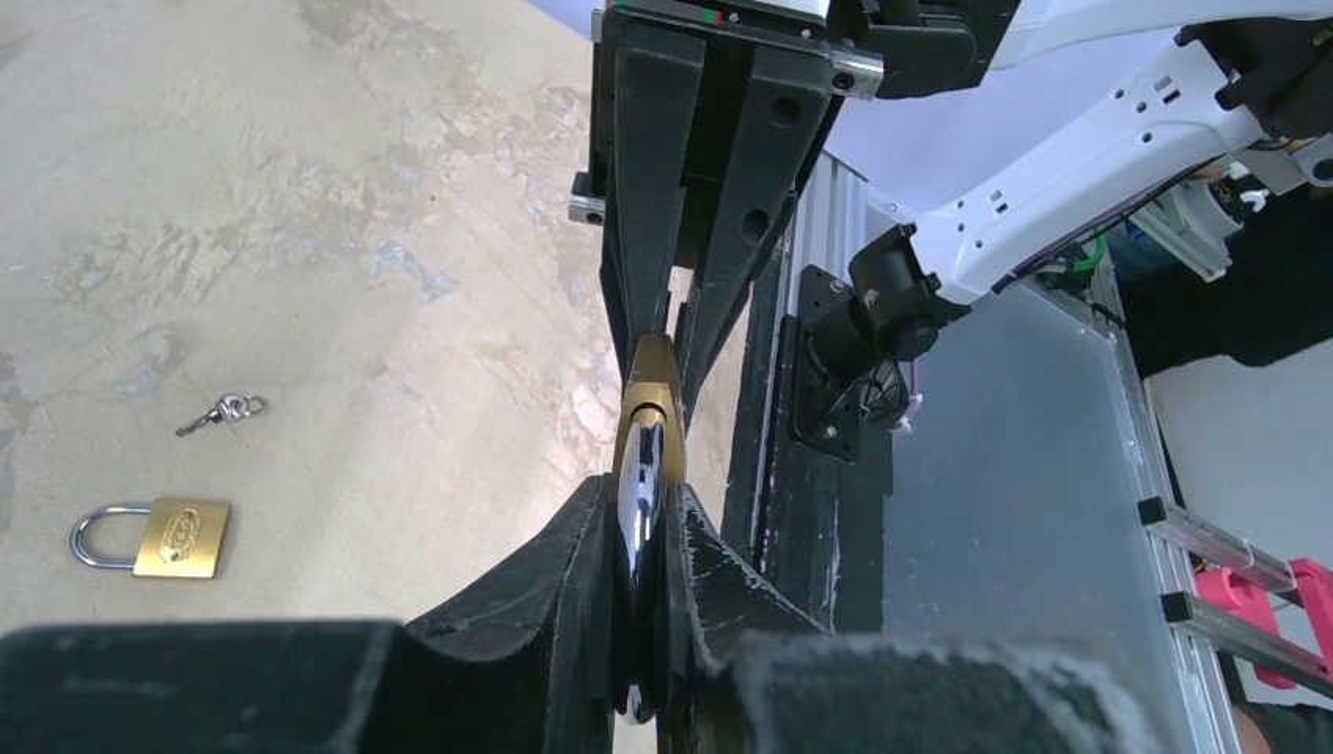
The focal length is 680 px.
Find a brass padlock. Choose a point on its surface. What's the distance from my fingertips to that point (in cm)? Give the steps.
Where the fingertips would meet: at (641, 492), depth ≈ 14.8 cm
Brass padlock: at (187, 522), depth ≈ 32.4 cm
Forward = object depth - fingertip depth = 32.4 - 14.8 = 17.6 cm
Right of the fingertips ≈ -22.8 cm
Down from the fingertips ≈ 4.4 cm
Total distance = √(forward² + right² + down²) = √(17.6² + (-22.8)² + 4.4²) = 29.1 cm
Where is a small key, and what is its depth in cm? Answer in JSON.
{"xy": [238, 407], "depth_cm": 36.7}
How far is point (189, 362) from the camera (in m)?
0.366
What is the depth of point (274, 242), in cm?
41.9
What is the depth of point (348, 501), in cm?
37.4
